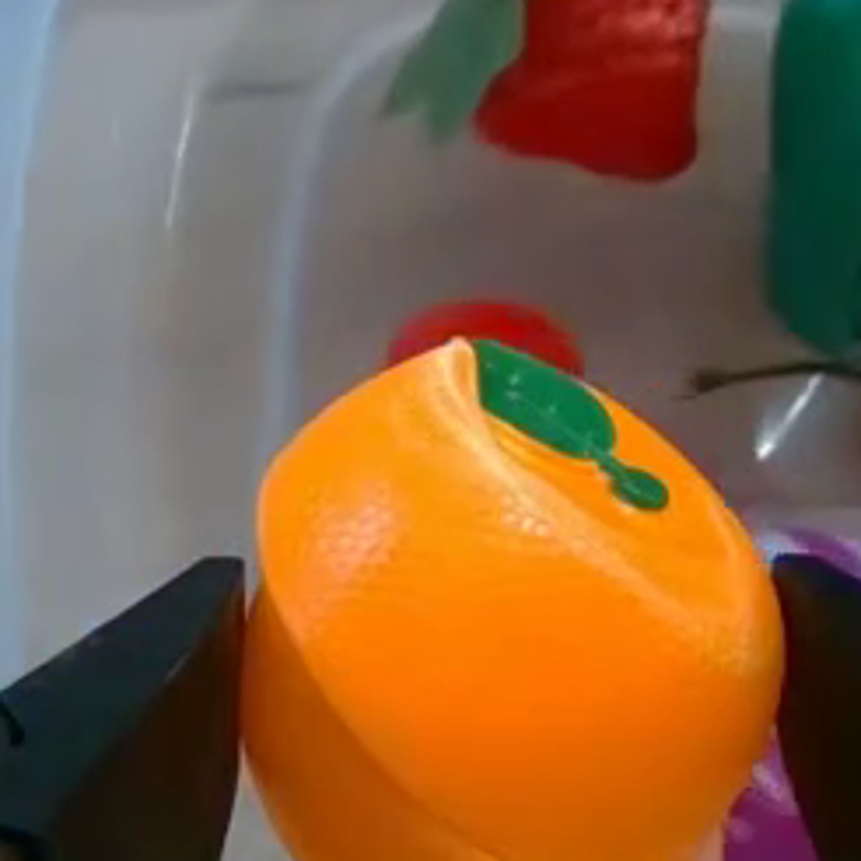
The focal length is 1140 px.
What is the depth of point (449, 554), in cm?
9.1
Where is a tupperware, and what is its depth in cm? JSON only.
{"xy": [187, 232], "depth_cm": 15.6}
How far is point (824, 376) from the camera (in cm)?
16.2
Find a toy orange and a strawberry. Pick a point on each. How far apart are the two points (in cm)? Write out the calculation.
Toy orange: pixel (512, 642), depth ≈ 8.9 cm
Strawberry: pixel (561, 47), depth ≈ 12.5 cm
Difference in the image plane ≈ 5.9 cm
Depth difference = 12.5 - 8.9 = 3.6 cm
Straight-line distance = √(difference in the image plane² + depth difference²) = √(5.9² + 3.6²) = 6.9 cm
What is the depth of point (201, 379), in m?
0.159
